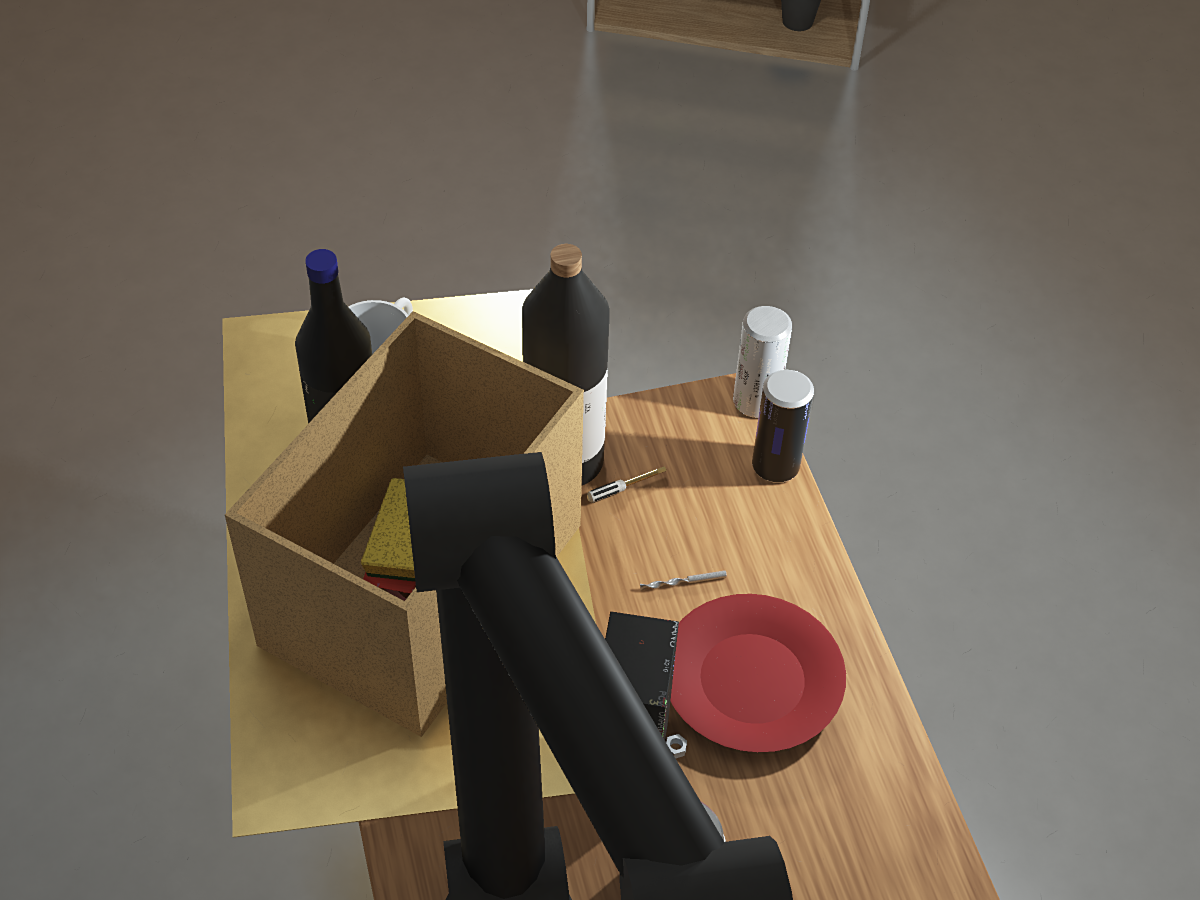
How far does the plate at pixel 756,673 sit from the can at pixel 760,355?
around 35 centimetres
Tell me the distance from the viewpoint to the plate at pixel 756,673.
around 171 centimetres
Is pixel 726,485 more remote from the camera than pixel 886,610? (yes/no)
no
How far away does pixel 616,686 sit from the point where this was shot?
around 114 centimetres
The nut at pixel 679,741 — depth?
around 166 centimetres
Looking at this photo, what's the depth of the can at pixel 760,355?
around 184 centimetres
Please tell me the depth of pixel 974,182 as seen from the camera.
around 317 centimetres
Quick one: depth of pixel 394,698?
around 163 centimetres
